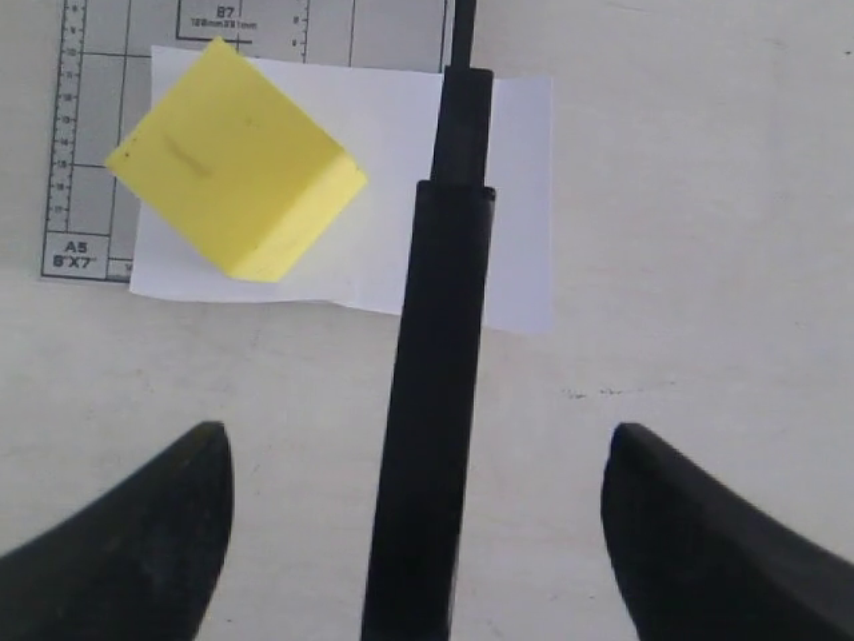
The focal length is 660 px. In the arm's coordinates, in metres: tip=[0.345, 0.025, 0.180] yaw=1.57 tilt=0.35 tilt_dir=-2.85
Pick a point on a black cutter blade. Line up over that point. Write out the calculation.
Black cutter blade: at (441, 402)
Where the gripper would land: (428, 446)
Gap right in the image: about 0.002 m
Gap up in the image: about 0.008 m
Image right, in the arm's axes = (cos(yaw), sin(yaw)) = (cos(1.57), sin(1.57)) = (0.001, 1.000)
Image up, in the arm's axes = (-sin(yaw), cos(yaw)) = (-1.000, 0.001)
Move = gap right * image right + gap up * image up = 0.002 * (0.001, 1.000) + 0.008 * (-1.000, 0.001) = (-0.008, 0.002) m
Target = tip + move = (0.345, 0.025) + (-0.008, 0.002) = (0.337, 0.027) m
Distance to move = sqrt((-0.008)^2 + 0.002^2) = 0.008 m
Lined up already (within 0.02 m)? 0.008 < 0.02, so yes
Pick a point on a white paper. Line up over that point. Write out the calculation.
White paper: at (521, 200)
Where the gripper would land: (428, 446)
Gap right in the image: about 0.027 m
Gap up in the image: about 0.069 m
Image right, in the arm's axes = (cos(yaw), sin(yaw)) = (cos(1.57), sin(1.57)) = (0.001, 1.000)
Image up, in the arm's axes = (-sin(yaw), cos(yaw)) = (-1.000, 0.001)
Move = gap right * image right + gap up * image up = 0.027 * (0.001, 1.000) + 0.069 * (-1.000, 0.001) = (-0.069, 0.027) m
Target = tip + move = (0.345, 0.025) + (-0.069, 0.027) = (0.276, 0.052) m
Distance to move = sqrt((-0.069)^2 + 0.027^2) = 0.074 m
Lined up already (within 0.02 m)? 0.074 >= 0.02, so no
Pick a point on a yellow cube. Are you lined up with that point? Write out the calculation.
Yellow cube: at (234, 160)
Where the gripper would land: (428, 446)
Gap right in the image: about -0.074 m
Gap up in the image: about 0.075 m
Image right, in the arm's axes = (cos(yaw), sin(yaw)) = (cos(1.57), sin(1.57)) = (0.001, 1.000)
Image up, in the arm's axes = (-sin(yaw), cos(yaw)) = (-1.000, 0.001)
Move = gap right * image right + gap up * image up = -0.074 * (0.001, 1.000) + 0.075 * (-1.000, 0.001) = (-0.075, -0.074) m
Target = tip + move = (0.345, 0.025) + (-0.075, -0.074) = (0.270, -0.049) m
Distance to move = sqrt((-0.075)^2 + (-0.074)^2) = 0.105 m
Lined up (within 0.02 m)? 0.105 >= 0.02, so no
